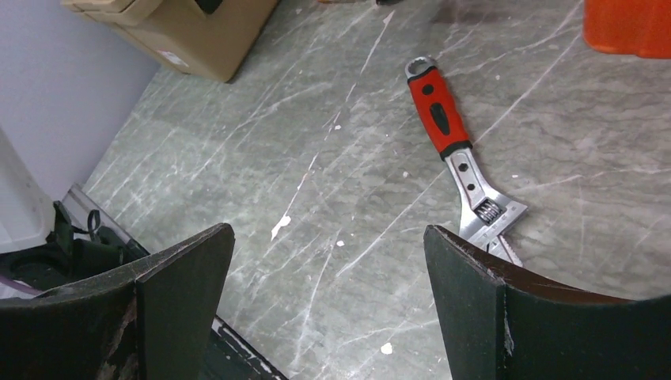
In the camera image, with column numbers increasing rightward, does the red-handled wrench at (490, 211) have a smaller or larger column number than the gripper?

larger

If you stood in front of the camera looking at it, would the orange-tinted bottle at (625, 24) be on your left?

yes

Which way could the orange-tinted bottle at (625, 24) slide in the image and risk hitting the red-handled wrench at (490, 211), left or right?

left

